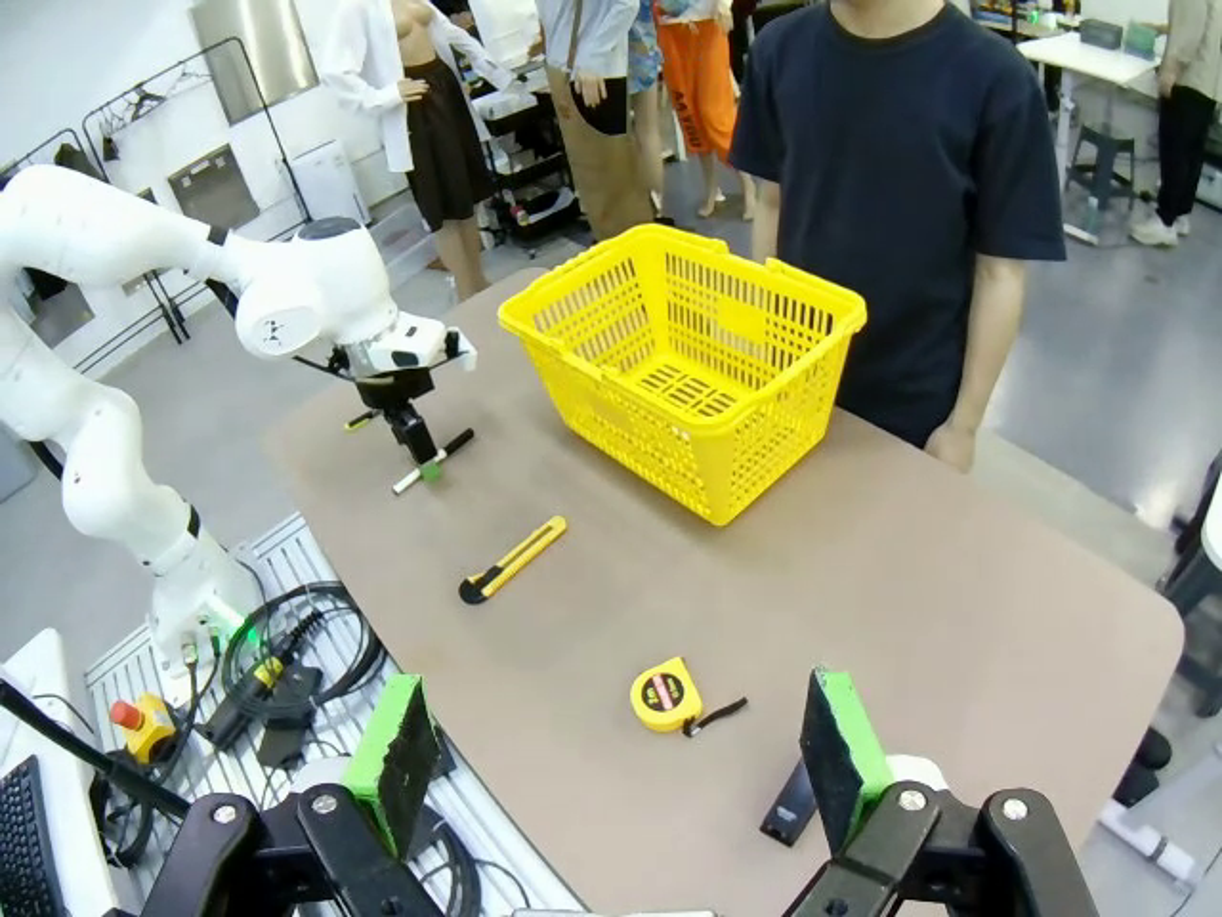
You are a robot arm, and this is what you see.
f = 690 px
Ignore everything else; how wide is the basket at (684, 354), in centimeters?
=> Something like 37.1 cm.
